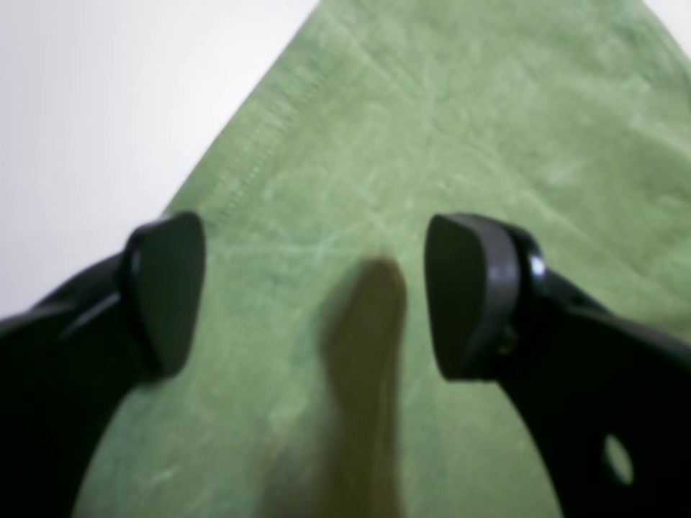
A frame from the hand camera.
Give the depth of point (494, 430) relative to the camera. (Unit: inches) Digits only.
5.7
Farther one, point (547, 112) or point (172, 81)?
point (547, 112)
Which is further off, point (514, 75) or point (57, 148)?
point (514, 75)
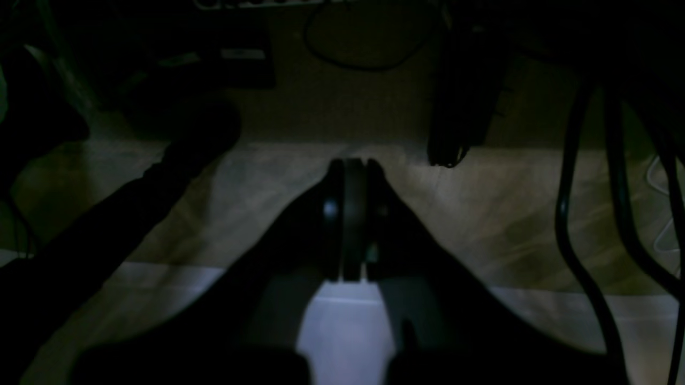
Give the depth of point (379, 138) relative to the camera. (Unit: inches) Digits only.
28.8
Farther one, point (307, 31) or point (592, 138)?
point (592, 138)
Which is further off, point (368, 350) or point (580, 181)?
point (368, 350)
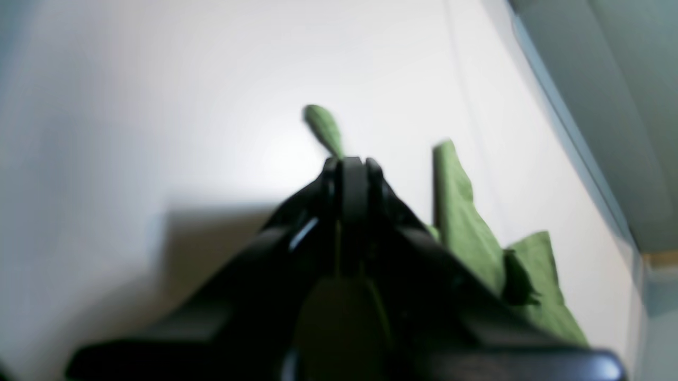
Give the depth of point (633, 110) relative to the camera. (Unit: inches) Digits only.
21.9
Farther one, point (467, 78) or point (576, 123)?
point (576, 123)
Which is further off, point (604, 307) or point (487, 134)?
point (604, 307)
